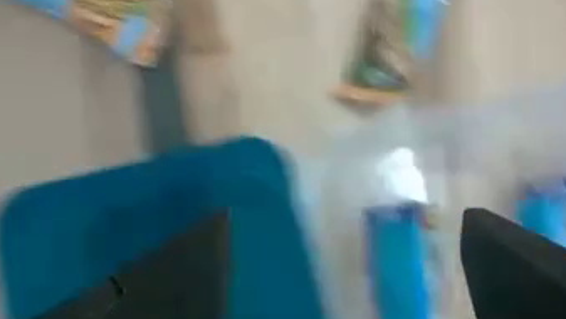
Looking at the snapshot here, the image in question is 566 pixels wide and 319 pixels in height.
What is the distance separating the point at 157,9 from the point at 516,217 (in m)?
0.223

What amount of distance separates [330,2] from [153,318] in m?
0.264

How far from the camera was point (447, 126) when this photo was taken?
0.979 ft

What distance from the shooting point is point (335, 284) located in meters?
0.289

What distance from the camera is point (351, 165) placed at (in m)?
0.295

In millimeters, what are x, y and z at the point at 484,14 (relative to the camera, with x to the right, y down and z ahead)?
(114, -82, 304)

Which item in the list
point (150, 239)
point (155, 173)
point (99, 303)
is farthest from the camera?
point (150, 239)

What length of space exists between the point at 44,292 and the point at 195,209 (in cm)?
7.9

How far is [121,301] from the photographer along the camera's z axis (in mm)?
69

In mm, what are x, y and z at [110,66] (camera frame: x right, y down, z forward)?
(-95, -52, 302)

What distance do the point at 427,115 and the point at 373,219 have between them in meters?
0.066

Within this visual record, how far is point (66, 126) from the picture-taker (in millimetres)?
300

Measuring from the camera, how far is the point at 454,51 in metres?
0.302

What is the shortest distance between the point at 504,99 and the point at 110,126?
0.217 m

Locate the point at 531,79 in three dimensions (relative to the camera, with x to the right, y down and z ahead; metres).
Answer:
(0.139, -0.045, 0.300)

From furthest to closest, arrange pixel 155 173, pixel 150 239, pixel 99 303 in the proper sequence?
pixel 150 239, pixel 155 173, pixel 99 303

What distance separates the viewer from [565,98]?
0.297 m

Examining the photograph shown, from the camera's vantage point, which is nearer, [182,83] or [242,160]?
[242,160]

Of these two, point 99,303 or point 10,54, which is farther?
point 10,54

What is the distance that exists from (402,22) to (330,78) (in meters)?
0.048

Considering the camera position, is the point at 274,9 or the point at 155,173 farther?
the point at 274,9

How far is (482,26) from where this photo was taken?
303 mm

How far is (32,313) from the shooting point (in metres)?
0.234
